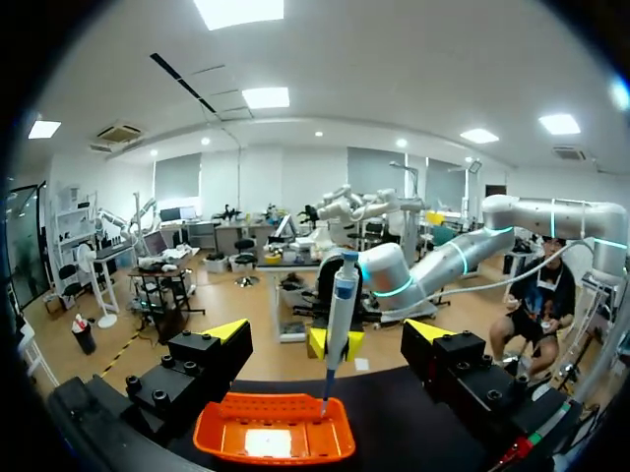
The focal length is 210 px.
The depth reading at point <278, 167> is 4.61 metres.
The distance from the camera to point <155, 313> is 1.70 metres.
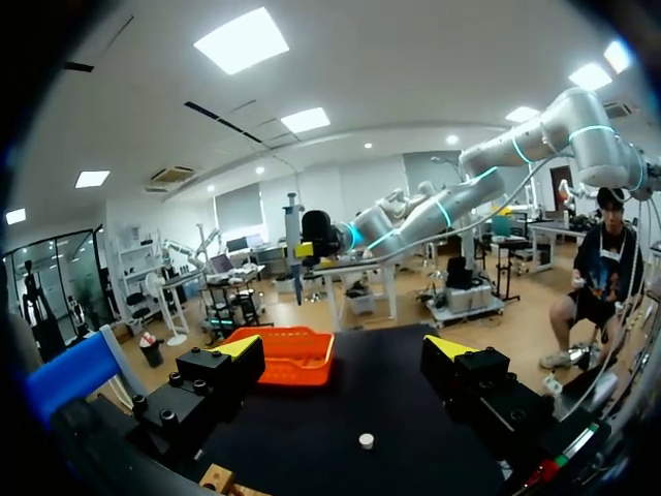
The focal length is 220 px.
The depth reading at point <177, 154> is 2.34 metres.
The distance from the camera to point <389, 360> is 0.49 metres.
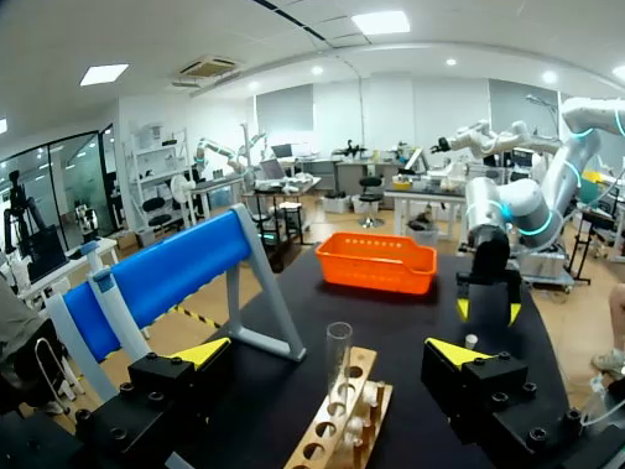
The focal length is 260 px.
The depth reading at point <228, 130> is 5.54 metres.
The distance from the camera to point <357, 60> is 3.63 metres.
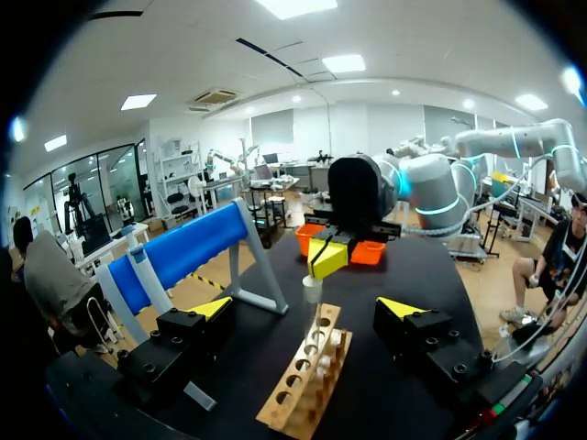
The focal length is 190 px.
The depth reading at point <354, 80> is 2.77 metres.
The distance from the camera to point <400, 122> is 4.07 metres.
